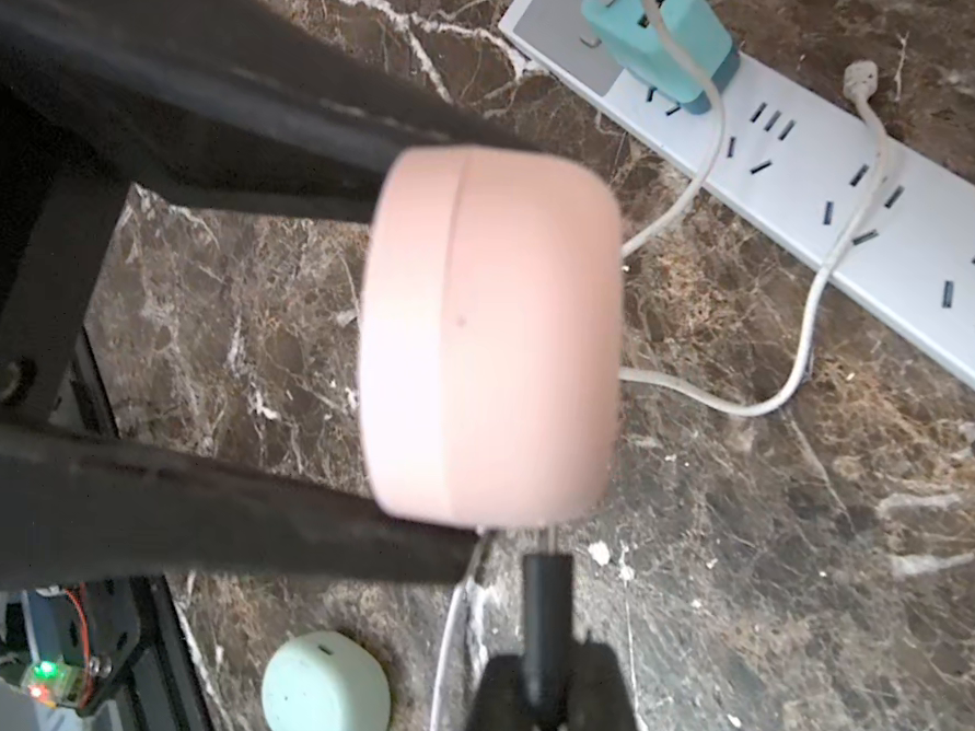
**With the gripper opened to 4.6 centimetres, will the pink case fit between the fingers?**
Yep

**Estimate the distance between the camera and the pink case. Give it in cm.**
~7.1 centimetres

